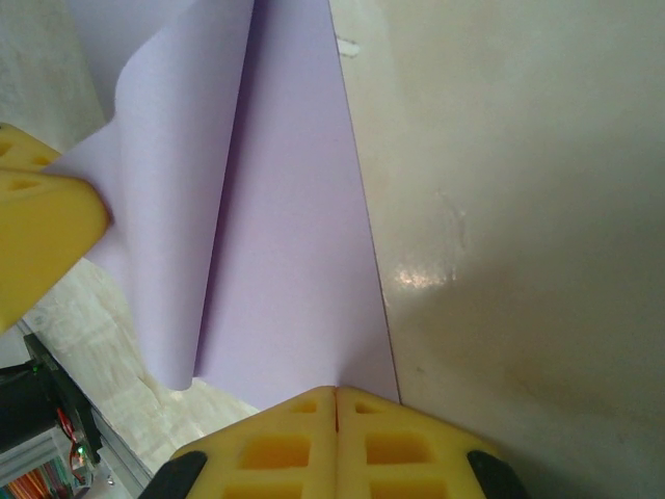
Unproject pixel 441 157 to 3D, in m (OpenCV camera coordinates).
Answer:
(0.016, -0.014, 0.059)

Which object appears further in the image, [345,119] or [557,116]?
[345,119]

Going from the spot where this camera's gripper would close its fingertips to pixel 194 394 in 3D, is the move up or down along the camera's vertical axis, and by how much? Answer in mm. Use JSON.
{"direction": "down", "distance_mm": 20}

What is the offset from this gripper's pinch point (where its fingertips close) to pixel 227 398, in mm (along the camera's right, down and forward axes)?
(-36, 14, 45)

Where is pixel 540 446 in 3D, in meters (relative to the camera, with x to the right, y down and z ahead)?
(0.032, 0.029, 0.062)

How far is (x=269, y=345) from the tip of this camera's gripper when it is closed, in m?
0.024

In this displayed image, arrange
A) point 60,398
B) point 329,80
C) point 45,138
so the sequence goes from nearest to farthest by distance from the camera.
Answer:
point 329,80
point 45,138
point 60,398

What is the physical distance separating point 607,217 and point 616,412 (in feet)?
0.085

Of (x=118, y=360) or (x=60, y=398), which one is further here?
(x=60, y=398)

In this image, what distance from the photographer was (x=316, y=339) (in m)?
0.092

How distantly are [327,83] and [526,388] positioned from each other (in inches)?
2.27

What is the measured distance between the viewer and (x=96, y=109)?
14.2 centimetres

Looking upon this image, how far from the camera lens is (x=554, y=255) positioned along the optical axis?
0.052 metres

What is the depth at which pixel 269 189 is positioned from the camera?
87 mm

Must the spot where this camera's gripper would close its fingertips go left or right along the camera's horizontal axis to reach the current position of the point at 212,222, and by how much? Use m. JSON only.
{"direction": "left", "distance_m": 0.029}

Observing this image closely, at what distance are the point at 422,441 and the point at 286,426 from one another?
0.93 inches

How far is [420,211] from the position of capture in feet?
0.210

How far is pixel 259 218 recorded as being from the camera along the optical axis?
92 millimetres

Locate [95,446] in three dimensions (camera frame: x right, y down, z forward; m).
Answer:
(-0.209, 0.169, 0.355)

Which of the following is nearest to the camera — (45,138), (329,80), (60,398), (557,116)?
(557,116)

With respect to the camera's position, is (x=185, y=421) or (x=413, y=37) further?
(x=185, y=421)

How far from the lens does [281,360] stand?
105 mm

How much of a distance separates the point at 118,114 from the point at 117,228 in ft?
0.130

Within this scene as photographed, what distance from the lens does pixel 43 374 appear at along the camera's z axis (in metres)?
0.397

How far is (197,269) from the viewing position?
10.2 cm

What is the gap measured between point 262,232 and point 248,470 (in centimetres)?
5.0

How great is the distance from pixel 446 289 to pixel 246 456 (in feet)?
0.138
